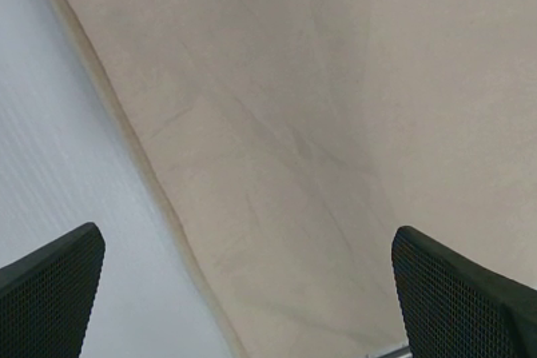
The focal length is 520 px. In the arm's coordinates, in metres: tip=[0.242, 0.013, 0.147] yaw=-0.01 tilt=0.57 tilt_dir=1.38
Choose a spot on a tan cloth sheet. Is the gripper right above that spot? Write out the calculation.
Tan cloth sheet: pixel (346, 43)
Spot straight below the gripper: (220, 134)
Gap right in the picture ≈ 0.067 m
Gap up in the picture ≈ 0.047 m
Picture right, in the arm's axes = (cos(yaw), sin(yaw)) = (cos(-0.01), sin(-0.01)) = (1.000, -0.010)
Picture up, in the arm's axes = (-sin(yaw), cos(yaw)) = (0.010, 1.000)
Move = gap right · picture right + gap up · picture up = 0.067 · (1.000, -0.010) + 0.047 · (0.010, 1.000) = (0.067, 0.046) m
Goal = tip + move = (0.242, 0.013) + (0.067, 0.046) = (0.309, 0.059) m
Length of the move = √(0.067² + 0.046²) = 0.081 m
Lined up (within 0.02 m)? 0.081 ≥ 0.02, so no
